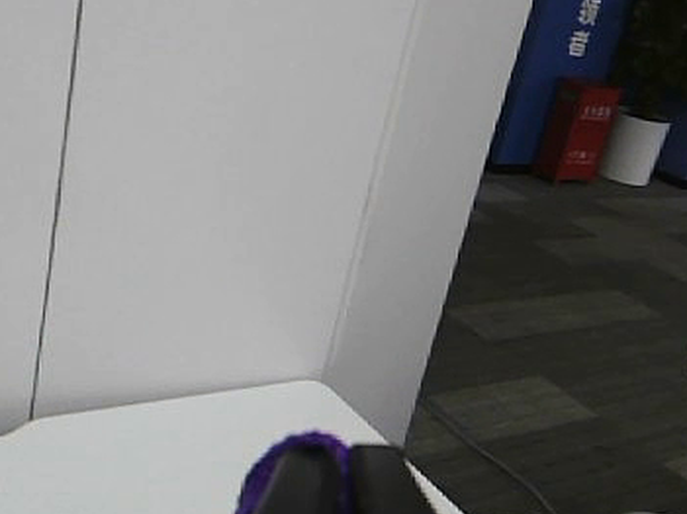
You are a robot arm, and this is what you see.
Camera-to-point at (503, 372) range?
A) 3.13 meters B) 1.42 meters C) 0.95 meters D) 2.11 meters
A
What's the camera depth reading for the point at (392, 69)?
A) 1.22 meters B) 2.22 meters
A
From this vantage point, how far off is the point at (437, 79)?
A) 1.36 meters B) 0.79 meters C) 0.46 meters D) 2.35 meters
A
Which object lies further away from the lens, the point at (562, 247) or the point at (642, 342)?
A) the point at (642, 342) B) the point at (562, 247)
B
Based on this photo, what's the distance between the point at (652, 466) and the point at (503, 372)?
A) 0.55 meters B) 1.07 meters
A
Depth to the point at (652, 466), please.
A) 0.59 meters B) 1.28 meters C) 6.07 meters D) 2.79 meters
D
